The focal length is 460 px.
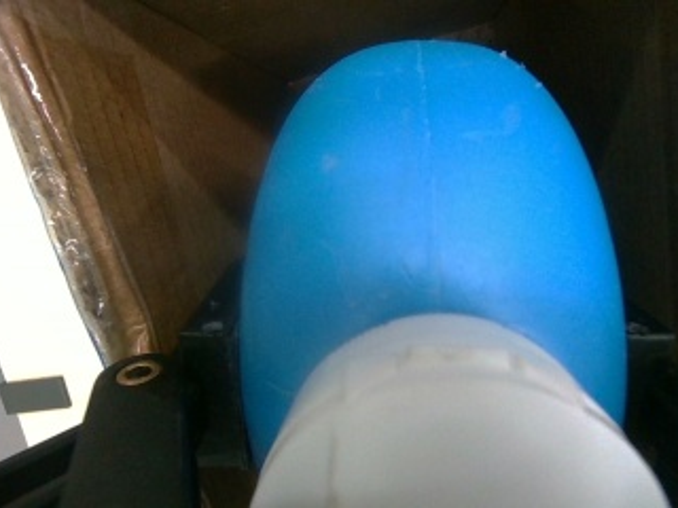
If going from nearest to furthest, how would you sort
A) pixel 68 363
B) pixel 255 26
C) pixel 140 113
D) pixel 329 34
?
pixel 140 113 < pixel 255 26 < pixel 329 34 < pixel 68 363

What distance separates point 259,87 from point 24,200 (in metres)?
0.189

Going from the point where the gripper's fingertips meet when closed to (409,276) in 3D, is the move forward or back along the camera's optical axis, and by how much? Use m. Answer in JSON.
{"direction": "back", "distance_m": 0.049}

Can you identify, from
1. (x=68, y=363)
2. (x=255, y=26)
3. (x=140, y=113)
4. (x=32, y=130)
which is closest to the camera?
(x=32, y=130)

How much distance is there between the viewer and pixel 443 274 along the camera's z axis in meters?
0.063

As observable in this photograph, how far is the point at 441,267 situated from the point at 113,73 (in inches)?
2.48

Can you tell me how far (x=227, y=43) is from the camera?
0.413ft

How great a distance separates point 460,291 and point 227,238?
55 millimetres

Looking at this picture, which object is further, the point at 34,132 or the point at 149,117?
the point at 149,117

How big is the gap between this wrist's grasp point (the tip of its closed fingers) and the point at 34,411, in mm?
291

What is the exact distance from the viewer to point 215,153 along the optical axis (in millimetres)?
112

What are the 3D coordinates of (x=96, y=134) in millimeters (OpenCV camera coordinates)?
(-37, -18, 71)

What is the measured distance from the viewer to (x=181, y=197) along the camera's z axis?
92 millimetres

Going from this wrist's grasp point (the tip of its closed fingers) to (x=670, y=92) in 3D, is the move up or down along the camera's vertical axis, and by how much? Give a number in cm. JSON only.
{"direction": "up", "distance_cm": 3.5}

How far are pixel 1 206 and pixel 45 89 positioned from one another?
256mm

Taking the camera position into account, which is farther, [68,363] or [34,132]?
[68,363]

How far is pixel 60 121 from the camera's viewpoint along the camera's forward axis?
0.065 m

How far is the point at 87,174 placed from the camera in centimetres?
6.8

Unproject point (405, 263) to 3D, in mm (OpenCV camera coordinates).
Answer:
(9, 1, 64)

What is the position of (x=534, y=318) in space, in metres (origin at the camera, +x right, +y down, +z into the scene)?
(0.028, 0.009, 0.064)

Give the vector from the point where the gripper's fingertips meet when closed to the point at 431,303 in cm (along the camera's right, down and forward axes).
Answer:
(-0.2, -0.1, -5.0)

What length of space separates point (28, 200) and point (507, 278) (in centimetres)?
28.4

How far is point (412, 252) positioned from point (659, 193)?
54 mm

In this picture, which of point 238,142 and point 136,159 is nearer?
point 136,159

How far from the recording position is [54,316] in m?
0.279

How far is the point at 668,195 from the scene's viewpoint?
81 millimetres

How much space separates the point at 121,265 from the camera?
0.071 metres
